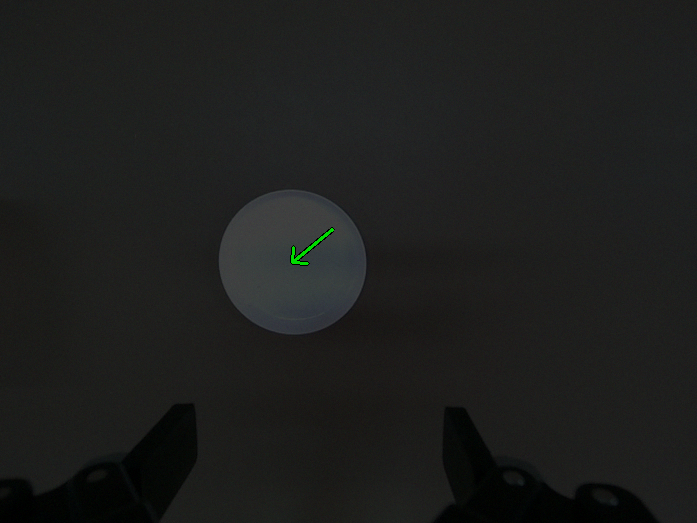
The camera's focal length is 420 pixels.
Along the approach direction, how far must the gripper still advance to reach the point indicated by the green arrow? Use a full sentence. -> For the fingertips to be even with the point indicated by the green arrow, the arm must advance 39 centimeters.
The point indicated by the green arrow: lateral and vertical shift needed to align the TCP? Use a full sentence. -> Aligning the claw with the point indicated by the green arrow in the gripper frame takes 6 centimeters to the left and 2 centimeters up.
